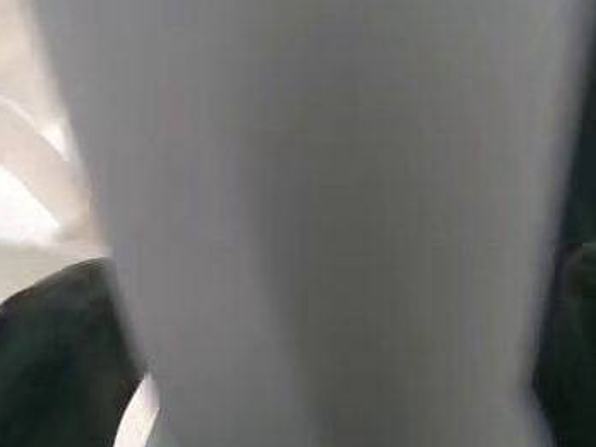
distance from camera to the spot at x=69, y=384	6.9 cm.
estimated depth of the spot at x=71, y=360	7.0 cm.
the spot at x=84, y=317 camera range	7.3 cm.
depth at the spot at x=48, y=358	6.8 cm.
